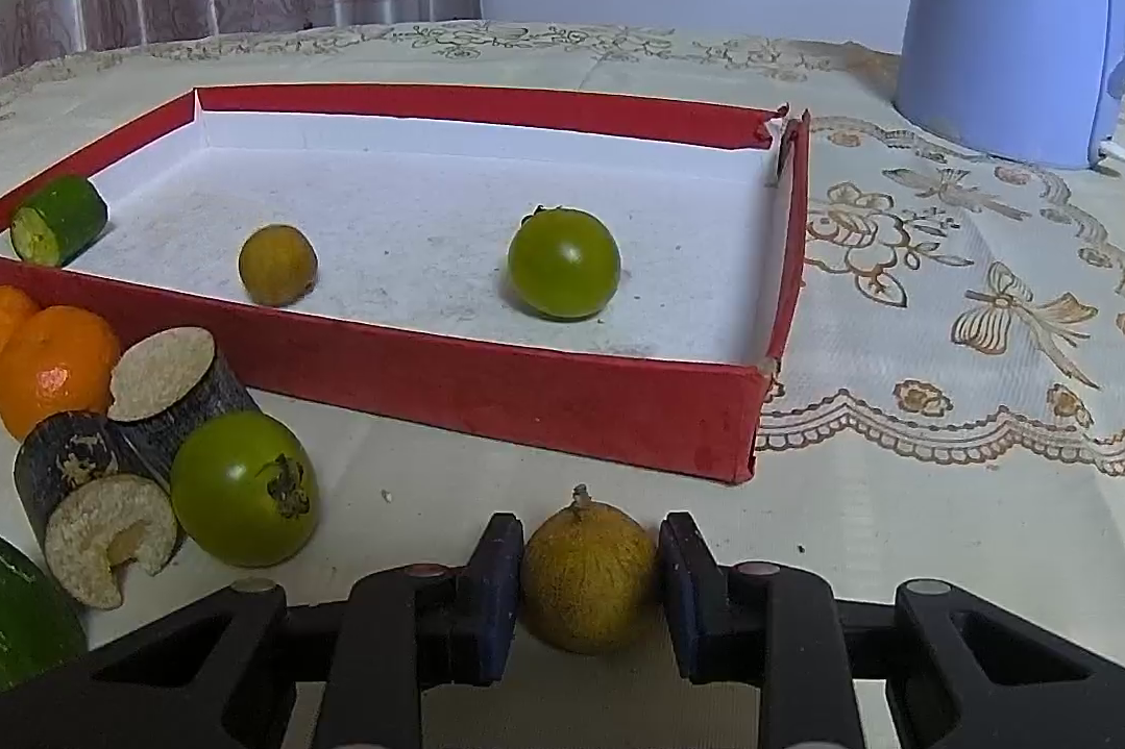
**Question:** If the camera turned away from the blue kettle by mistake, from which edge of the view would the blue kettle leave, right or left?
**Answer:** right

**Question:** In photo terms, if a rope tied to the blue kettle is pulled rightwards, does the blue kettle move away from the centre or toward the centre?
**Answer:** away from the centre

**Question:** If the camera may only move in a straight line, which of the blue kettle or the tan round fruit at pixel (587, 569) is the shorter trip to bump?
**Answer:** the tan round fruit

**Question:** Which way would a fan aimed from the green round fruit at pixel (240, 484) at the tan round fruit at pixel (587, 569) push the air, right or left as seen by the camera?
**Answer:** right

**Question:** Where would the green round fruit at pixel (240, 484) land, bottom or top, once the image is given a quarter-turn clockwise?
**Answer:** top

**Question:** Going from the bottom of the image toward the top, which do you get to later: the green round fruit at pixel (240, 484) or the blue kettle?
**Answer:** the blue kettle

